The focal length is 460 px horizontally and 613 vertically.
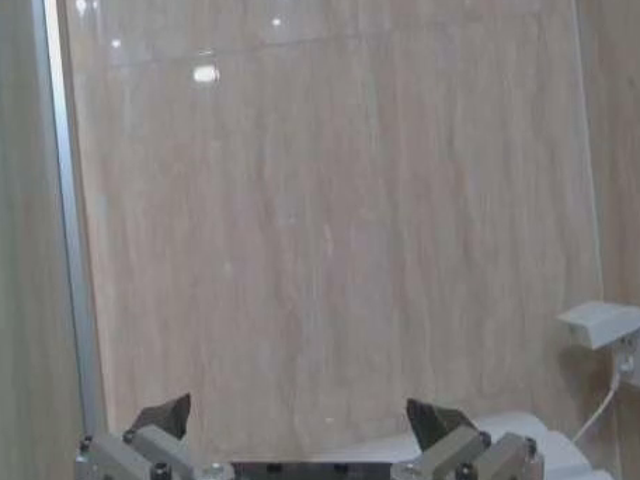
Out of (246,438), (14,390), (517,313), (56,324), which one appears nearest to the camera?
(14,390)

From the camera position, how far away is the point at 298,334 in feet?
3.00

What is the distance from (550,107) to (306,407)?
0.71 meters

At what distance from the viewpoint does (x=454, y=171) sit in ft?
3.27

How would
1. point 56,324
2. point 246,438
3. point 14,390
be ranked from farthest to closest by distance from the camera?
point 246,438, point 56,324, point 14,390

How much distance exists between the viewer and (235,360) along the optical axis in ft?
2.92

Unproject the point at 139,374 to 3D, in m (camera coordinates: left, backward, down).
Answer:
(0.358, -0.862, 0.198)

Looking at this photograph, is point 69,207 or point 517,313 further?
point 517,313

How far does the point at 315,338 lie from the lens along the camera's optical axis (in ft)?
3.02

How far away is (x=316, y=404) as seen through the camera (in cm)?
91.1

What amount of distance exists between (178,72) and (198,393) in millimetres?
482

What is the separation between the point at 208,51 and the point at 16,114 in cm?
36.6

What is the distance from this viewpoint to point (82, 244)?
0.84m

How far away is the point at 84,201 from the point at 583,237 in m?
1.05

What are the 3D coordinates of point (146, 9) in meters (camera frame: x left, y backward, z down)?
(0.350, -0.898, -0.347)

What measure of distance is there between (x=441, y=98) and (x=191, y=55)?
1.716 feet

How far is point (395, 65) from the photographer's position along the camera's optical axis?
3.212ft

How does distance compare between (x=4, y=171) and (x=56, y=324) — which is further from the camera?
(x=56, y=324)

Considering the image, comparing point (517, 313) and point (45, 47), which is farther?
point (517, 313)

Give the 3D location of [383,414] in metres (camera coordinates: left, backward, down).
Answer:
(-0.127, -0.935, 0.269)

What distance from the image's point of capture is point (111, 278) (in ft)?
2.85

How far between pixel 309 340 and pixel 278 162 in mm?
278

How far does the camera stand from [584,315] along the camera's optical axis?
93.0cm
